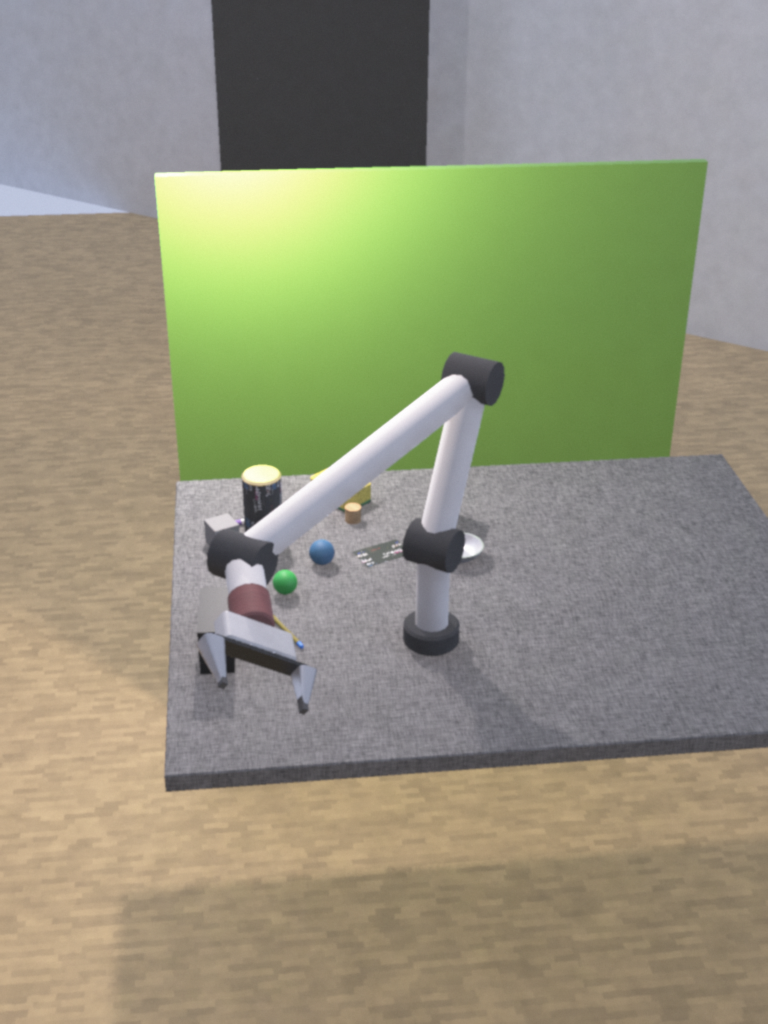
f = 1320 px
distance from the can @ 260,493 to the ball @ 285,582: 0.18m
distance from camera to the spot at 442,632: 1.98m
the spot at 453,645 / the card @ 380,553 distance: 0.30m
